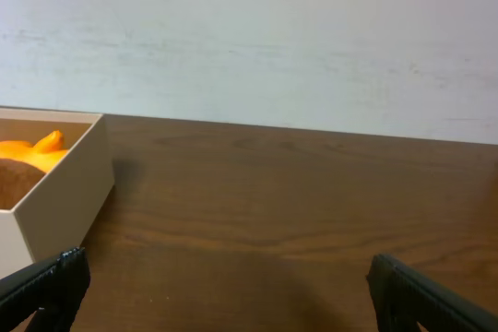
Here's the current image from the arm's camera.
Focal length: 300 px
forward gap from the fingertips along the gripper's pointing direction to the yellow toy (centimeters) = 24
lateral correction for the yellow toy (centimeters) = left 21
